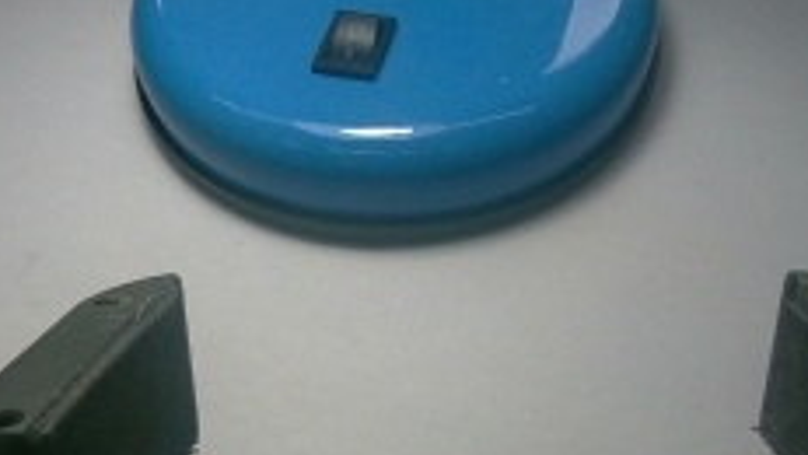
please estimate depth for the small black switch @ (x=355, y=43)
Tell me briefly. Seen from the camera, the small black switch @ (x=355, y=43) lies at a depth of 7.0 inches.
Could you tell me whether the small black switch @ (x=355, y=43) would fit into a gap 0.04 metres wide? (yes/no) yes
